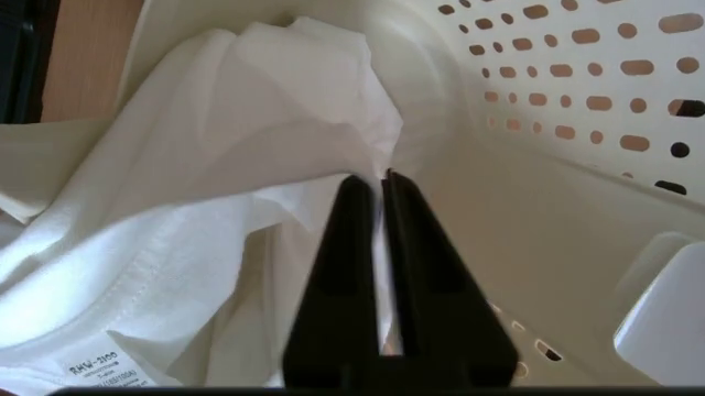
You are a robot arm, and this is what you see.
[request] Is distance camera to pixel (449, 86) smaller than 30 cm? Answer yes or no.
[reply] No
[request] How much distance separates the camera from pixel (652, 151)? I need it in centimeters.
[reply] 31.0
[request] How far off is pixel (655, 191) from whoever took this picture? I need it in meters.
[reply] 0.308
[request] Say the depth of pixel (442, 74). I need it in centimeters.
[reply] 48.2
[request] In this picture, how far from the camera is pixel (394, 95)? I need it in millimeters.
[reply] 470
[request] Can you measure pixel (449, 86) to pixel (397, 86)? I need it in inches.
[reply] 3.1
